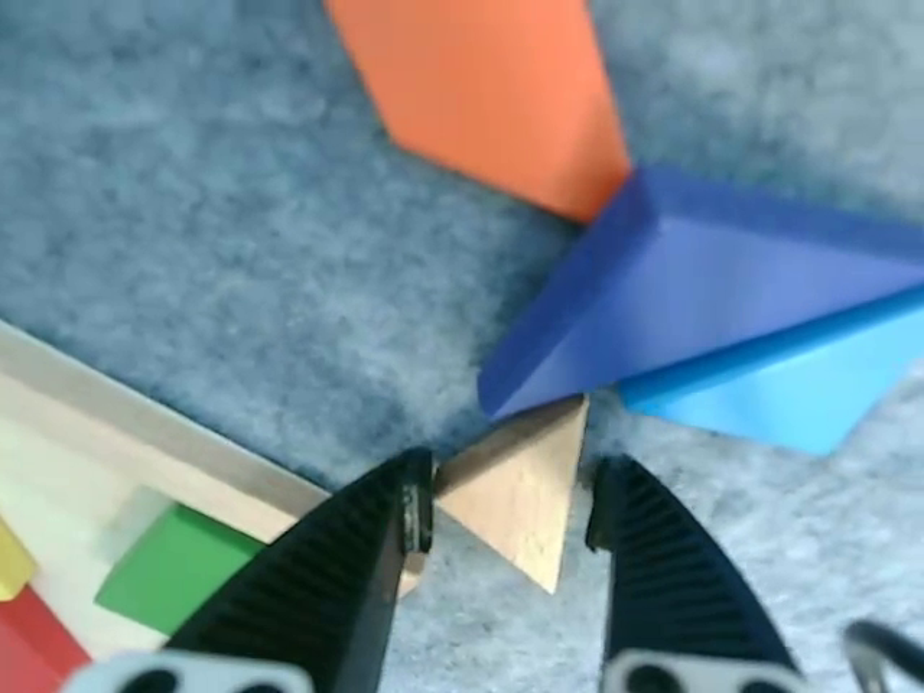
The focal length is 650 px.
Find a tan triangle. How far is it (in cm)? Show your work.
Pixel: (508, 487)
Endpoints: (438, 472), (570, 495)
Apparent size = √((570 - 438)² + (495 - 472)²) = 134 px
Physical size ≈ 2.4 cm
Distance = focal length × physical size / apparent size = 650 × 2.4 / 134 = 11.6 cm
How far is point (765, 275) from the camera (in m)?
0.079
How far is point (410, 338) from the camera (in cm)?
10.4
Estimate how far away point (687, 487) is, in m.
0.121
